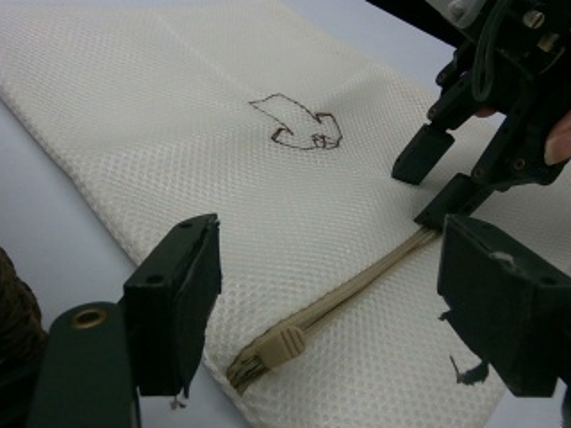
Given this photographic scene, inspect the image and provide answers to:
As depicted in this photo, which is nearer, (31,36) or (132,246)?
(132,246)

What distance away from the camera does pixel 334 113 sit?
11.47 inches

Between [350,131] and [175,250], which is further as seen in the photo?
[350,131]

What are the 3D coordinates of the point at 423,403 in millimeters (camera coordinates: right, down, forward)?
(55, 76, 152)

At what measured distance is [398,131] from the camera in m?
0.295

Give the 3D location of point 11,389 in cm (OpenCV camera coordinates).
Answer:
(-4.9, 3.2, 7.1)

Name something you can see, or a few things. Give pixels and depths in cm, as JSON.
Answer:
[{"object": "tan zipper", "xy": [341, 298], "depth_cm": 17.7}]

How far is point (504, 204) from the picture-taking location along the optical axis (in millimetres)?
257

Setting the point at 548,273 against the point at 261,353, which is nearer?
the point at 548,273

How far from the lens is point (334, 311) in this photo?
174mm

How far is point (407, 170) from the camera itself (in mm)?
250

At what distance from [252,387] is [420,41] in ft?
1.497

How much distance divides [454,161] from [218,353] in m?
0.222

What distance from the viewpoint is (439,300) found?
19.3cm

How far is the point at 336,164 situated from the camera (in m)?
0.249

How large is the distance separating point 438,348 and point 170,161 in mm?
166

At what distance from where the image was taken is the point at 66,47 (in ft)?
0.885
